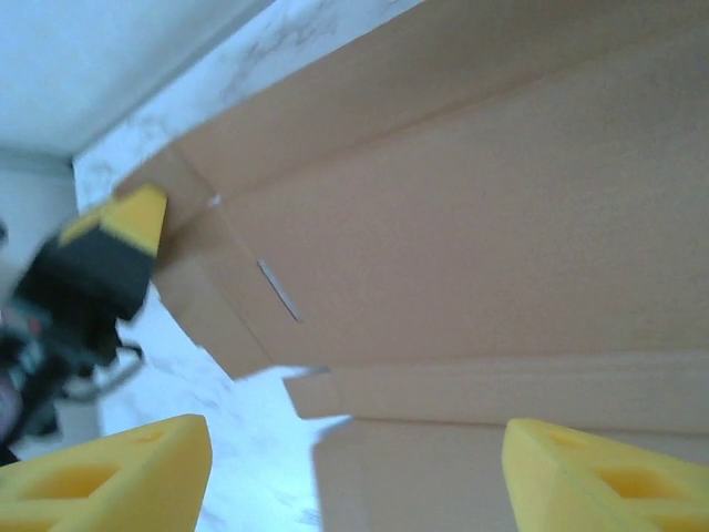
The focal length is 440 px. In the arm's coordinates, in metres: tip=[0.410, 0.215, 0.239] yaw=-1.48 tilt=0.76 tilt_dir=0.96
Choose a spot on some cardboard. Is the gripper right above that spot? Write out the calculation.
Cardboard: at (476, 183)
Where the gripper would land: (558, 338)
Offset right in the picture ~ -0.027 m
Offset up in the picture ~ 0.084 m
Picture right, in the arm's axes = (cos(yaw), sin(yaw)) = (cos(-1.48), sin(-1.48)) = (0.091, -0.996)
Picture up, in the arm's axes = (-sin(yaw), cos(yaw)) = (0.996, 0.091)
Move = offset right * picture right + offset up * picture up = -0.027 * (0.091, -0.996) + 0.084 * (0.996, 0.091) = (0.081, 0.035) m
New position = tip + move = (0.410, 0.215) + (0.081, 0.035) = (0.491, 0.250) m
Distance to move = sqrt(0.081**2 + 0.035**2) = 0.088 m
Lined up (within 0.02 m)? 0.088 >= 0.02, so no
